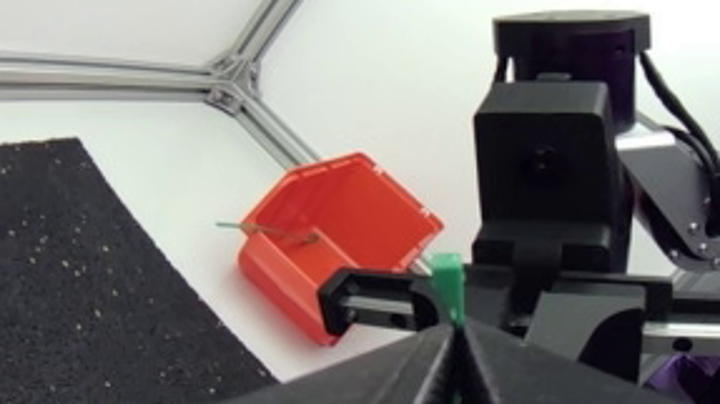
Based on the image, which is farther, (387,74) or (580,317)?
(387,74)

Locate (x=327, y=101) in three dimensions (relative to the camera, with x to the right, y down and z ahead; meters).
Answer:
(-0.052, -0.152, 0.858)

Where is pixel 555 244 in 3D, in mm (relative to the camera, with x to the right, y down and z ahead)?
(63, 14, 176)

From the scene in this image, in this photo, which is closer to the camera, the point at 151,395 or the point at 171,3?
the point at 151,395

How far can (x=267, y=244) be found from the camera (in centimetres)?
53.0

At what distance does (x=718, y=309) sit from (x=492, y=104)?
4.03 inches

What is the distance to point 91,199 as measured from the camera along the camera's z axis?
497 millimetres

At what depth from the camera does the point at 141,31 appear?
691 millimetres

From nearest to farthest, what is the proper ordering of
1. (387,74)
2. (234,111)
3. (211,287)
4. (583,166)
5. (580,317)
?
(580,317)
(583,166)
(211,287)
(387,74)
(234,111)

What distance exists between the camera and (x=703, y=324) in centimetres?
15.5

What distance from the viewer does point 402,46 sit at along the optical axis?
2.622 feet

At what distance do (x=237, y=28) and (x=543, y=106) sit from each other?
763mm

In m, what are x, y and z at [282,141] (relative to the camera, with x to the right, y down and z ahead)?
(-0.120, -0.091, 0.863)

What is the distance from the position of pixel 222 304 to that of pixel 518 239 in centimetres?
40.1

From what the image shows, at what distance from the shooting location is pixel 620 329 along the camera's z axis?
5.87 inches

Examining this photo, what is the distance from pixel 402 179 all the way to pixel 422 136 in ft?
0.227

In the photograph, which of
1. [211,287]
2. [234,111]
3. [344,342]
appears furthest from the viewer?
[234,111]

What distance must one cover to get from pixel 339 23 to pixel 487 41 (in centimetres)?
22.9

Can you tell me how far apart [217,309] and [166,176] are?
0.637 ft

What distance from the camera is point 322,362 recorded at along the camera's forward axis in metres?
0.554

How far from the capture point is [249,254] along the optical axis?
53.4 cm

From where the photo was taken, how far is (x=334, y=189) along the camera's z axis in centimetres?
70.9

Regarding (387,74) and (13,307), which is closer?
(13,307)
